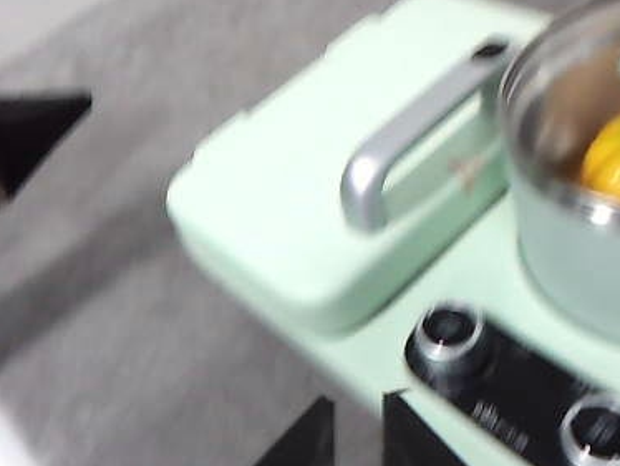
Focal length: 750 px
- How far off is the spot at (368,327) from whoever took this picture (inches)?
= 15.5
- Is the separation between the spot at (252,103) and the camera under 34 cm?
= Nope.
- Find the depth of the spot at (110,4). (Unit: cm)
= 89.2
